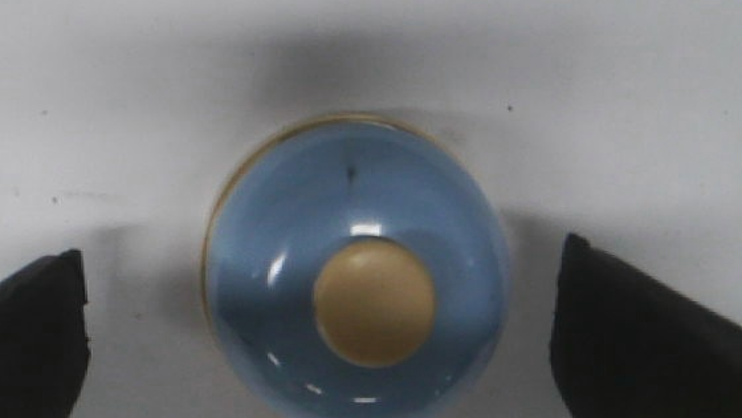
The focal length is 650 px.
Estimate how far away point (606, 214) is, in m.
0.15
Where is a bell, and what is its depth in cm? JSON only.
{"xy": [358, 274], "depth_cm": 10.6}
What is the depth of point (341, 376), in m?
0.11
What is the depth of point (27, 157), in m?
0.14
